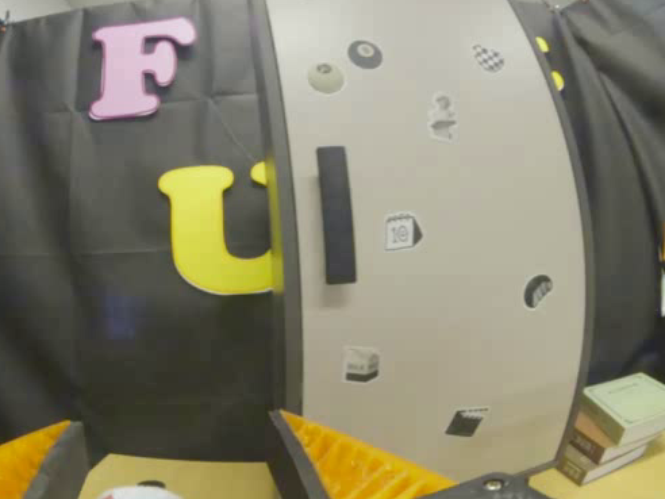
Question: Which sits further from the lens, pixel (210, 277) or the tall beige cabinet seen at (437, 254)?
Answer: Farther: pixel (210, 277)

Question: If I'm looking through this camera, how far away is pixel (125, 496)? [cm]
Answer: Around 52.3 cm.

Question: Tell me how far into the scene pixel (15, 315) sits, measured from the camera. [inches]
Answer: Its depth is about 33.5 in.

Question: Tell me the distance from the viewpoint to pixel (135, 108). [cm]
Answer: Its depth is about 100.0 cm.

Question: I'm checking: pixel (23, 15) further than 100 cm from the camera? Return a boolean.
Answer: true

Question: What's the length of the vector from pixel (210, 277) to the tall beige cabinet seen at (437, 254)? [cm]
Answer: About 63.7 cm apart.

